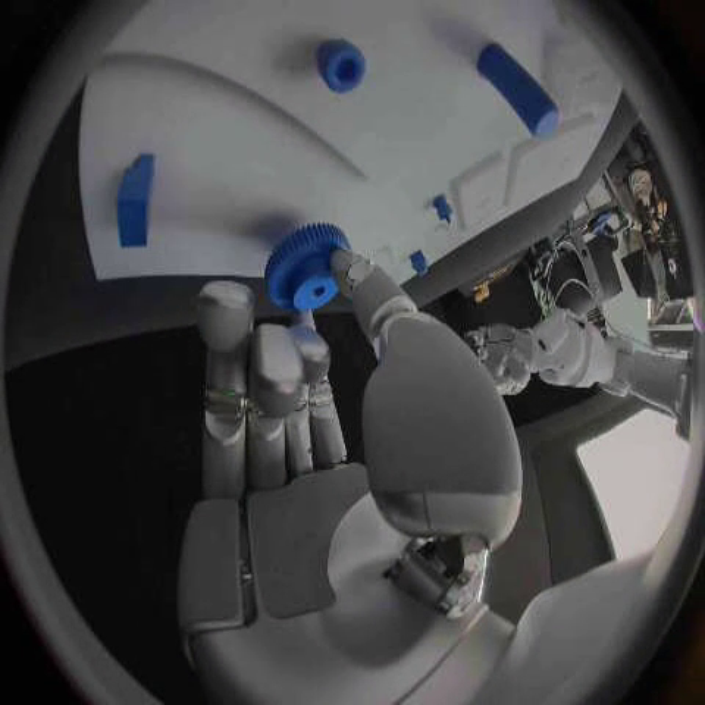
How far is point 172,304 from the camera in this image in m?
0.13

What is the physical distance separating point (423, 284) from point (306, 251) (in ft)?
1.25

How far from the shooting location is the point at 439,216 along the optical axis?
6.04 inches

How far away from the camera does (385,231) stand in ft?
0.57

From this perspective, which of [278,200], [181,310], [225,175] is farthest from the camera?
[181,310]

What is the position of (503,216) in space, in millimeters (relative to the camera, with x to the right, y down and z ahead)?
(230, -160, 211)

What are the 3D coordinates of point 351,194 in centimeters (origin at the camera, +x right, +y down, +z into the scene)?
(0.3, -8.5, 11.8)

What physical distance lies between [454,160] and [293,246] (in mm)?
129

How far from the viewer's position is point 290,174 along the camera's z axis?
0.284 feet

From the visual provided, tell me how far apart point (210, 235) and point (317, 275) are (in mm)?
71

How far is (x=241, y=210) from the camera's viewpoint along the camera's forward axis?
93 millimetres

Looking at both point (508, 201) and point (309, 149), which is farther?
point (508, 201)

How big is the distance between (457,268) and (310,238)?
1.397 ft

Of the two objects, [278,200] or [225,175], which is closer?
[225,175]

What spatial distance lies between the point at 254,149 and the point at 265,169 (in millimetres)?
12

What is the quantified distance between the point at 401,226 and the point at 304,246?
11.7cm

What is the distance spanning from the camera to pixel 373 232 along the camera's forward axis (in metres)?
0.17

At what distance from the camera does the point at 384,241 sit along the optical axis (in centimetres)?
19.2

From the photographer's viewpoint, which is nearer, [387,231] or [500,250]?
[387,231]

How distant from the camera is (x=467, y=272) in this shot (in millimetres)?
483

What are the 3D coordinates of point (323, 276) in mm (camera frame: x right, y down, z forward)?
(-14, -38, 119)

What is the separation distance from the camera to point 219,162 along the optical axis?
6.2 cm

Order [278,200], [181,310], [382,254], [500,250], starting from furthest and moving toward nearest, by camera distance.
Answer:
[500,250] > [382,254] > [181,310] > [278,200]
